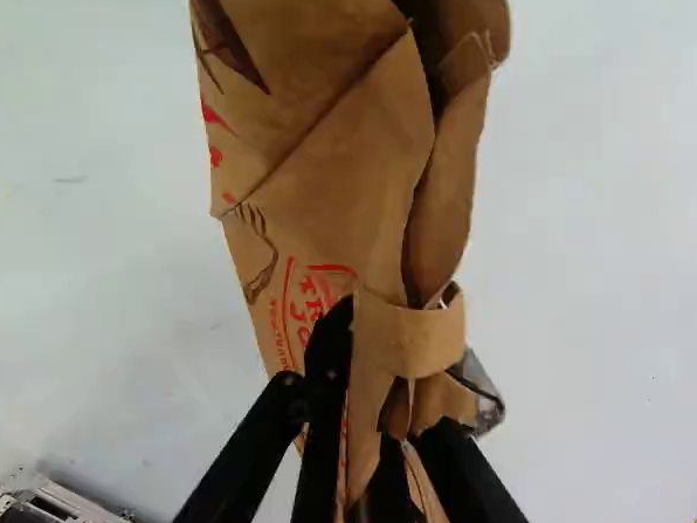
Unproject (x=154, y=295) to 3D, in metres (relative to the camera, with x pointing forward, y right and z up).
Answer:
(0.566, -0.390, -0.068)

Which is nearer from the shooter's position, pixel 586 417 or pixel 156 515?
pixel 156 515

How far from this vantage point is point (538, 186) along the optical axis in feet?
2.401

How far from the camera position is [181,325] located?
57.8 centimetres

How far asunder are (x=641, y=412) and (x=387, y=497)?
132.3cm

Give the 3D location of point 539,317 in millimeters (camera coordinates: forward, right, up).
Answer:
(763, 527, -155)

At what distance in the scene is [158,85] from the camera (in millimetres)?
541

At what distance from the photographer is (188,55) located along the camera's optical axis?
54.7 centimetres

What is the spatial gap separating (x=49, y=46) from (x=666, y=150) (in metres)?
1.575

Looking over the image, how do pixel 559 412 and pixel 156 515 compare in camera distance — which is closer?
pixel 156 515

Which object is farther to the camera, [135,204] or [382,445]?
[135,204]

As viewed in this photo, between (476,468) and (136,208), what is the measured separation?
2.196 ft

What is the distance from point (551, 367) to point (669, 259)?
564mm

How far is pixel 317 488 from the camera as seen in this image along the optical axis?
0.280 ft

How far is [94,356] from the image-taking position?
1.801 feet

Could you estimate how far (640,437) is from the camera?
888 millimetres

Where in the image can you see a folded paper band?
(418,336)

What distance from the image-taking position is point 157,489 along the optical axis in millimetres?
583
